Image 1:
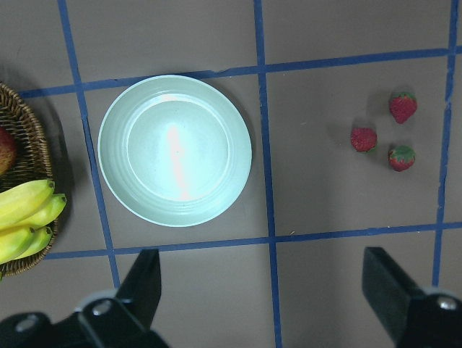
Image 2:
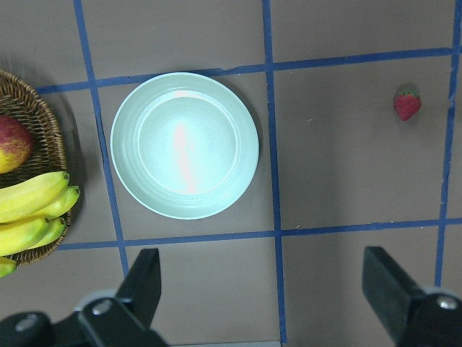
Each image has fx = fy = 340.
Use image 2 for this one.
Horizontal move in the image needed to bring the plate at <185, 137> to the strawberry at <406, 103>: right.
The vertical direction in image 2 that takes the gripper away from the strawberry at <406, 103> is down.
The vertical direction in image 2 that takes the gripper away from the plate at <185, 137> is down.
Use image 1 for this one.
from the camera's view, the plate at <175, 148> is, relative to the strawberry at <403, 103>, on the left.
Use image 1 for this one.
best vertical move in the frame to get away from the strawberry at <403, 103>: down
